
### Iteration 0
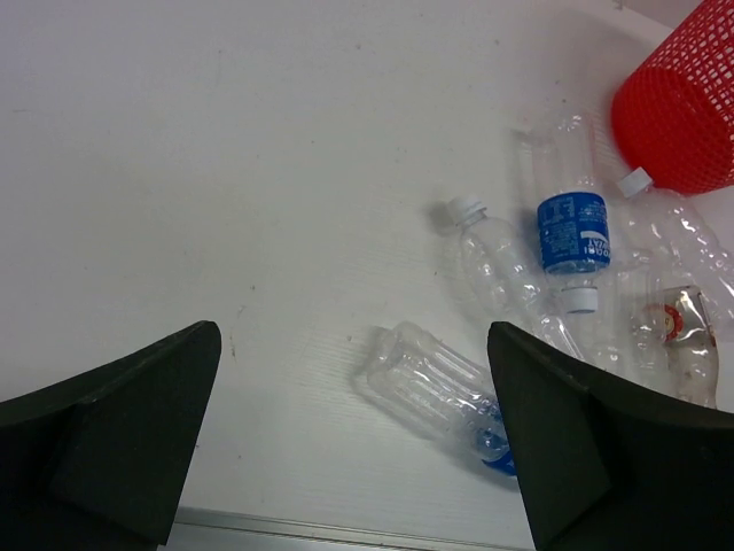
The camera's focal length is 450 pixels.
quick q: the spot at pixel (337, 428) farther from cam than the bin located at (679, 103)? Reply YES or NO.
NO

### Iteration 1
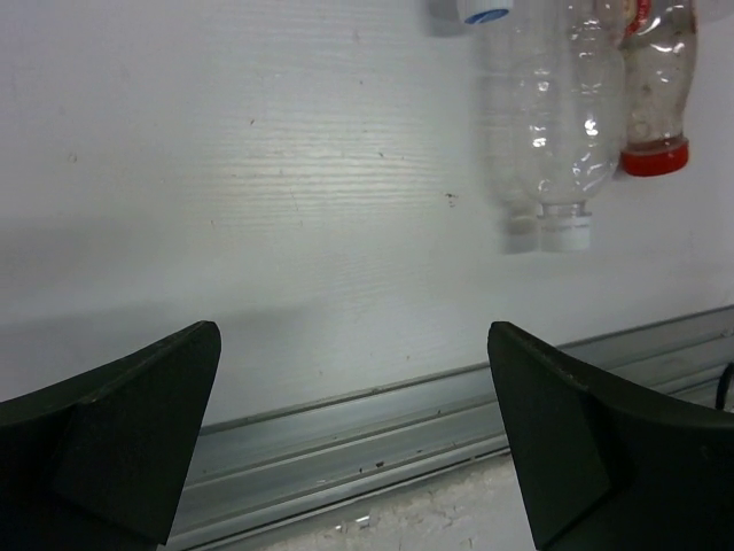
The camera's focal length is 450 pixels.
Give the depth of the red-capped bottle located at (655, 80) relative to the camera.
285mm
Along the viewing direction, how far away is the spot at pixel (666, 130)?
298mm
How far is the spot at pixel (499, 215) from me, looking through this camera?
295mm
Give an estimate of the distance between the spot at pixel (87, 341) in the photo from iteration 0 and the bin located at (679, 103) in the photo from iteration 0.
585mm
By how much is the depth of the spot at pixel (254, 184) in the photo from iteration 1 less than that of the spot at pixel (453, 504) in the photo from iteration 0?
134mm
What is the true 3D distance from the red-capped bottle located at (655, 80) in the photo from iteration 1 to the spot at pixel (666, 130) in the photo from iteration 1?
34mm
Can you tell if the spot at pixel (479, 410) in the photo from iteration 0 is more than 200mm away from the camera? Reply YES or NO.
YES
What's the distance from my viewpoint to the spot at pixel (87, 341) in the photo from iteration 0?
319mm
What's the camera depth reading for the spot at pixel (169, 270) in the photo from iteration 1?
223mm
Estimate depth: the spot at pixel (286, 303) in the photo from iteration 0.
370mm
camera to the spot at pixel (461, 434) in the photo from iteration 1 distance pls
307mm
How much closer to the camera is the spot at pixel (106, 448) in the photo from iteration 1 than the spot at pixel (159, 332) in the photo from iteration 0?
248mm
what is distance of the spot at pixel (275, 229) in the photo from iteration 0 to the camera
384mm
